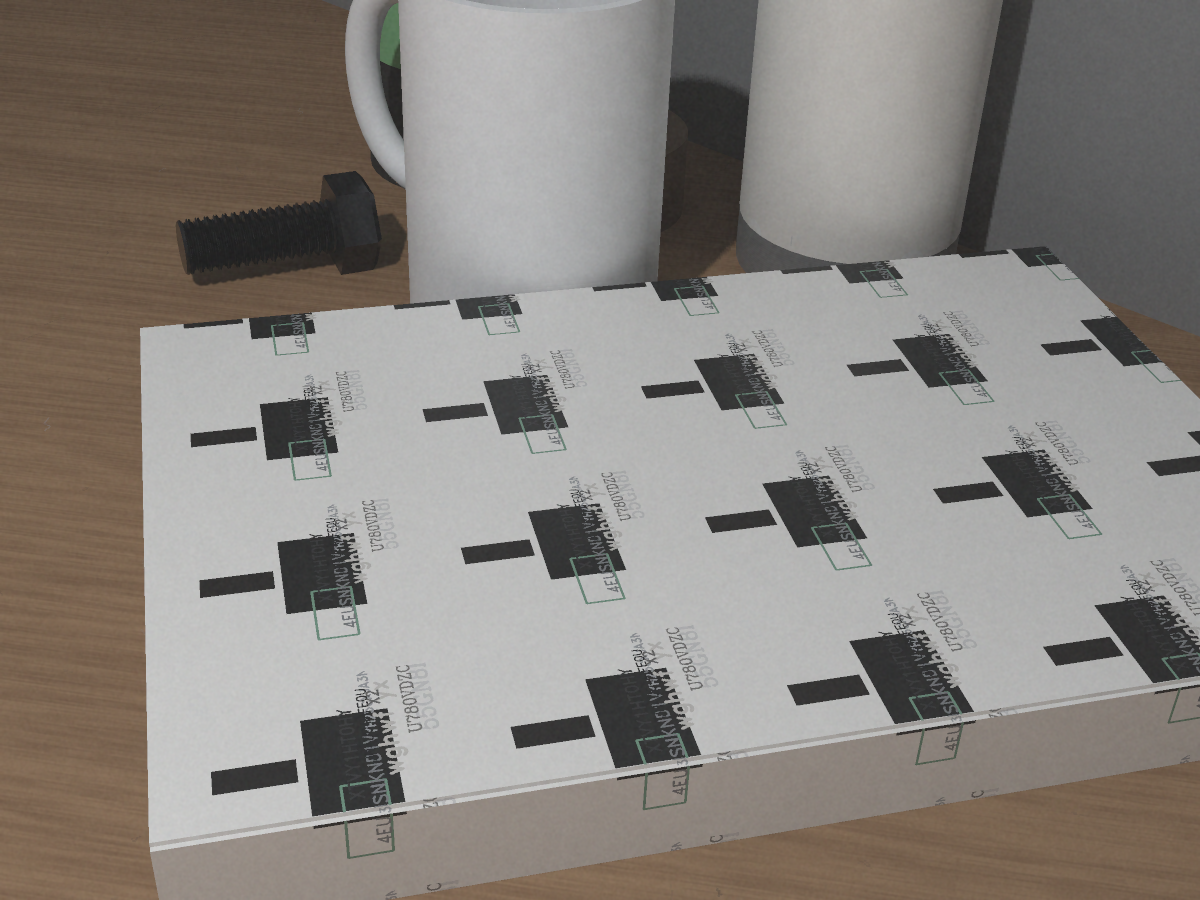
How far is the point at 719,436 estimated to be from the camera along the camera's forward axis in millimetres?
355

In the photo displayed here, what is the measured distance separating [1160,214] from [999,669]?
195 millimetres

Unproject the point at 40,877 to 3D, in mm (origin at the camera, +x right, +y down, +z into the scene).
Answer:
(-98, 75, 276)

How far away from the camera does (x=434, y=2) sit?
1.225 ft

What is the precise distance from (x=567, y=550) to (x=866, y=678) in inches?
2.61

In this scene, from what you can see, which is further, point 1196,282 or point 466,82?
point 1196,282

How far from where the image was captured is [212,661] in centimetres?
28.9

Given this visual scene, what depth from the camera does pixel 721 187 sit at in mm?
513

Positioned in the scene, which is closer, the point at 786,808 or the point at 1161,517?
the point at 786,808

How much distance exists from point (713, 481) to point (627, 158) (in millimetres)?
99

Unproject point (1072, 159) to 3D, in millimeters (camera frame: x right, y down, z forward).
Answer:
(134, -83, 448)

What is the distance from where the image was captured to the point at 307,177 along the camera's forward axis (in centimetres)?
50.8

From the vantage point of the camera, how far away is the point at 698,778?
0.28 meters

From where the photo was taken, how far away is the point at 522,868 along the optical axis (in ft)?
0.91

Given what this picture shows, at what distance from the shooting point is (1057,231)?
0.46 meters

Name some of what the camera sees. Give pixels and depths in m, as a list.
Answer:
- bolt [290,231]: 0.445 m

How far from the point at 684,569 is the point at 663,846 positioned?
0.06 m

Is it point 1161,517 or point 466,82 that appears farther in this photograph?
point 466,82
